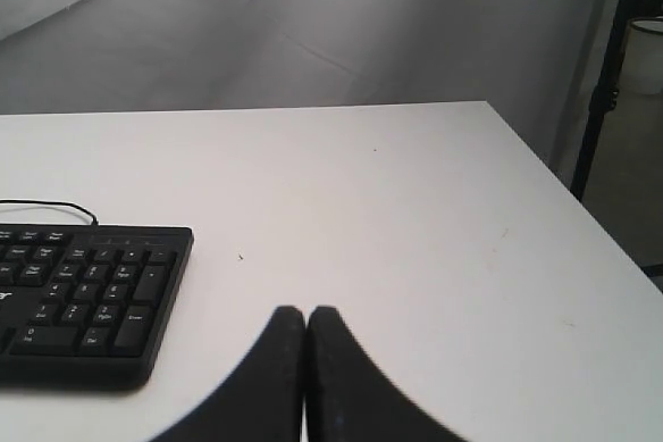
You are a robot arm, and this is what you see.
Suppose you drive the end effector forward by 100 millimeters. Would you still come up short of the keyboard at pixel (58, 307)? Answer: yes
I'm aiming for the keyboard at pixel (58, 307): left or right from here? Answer: left
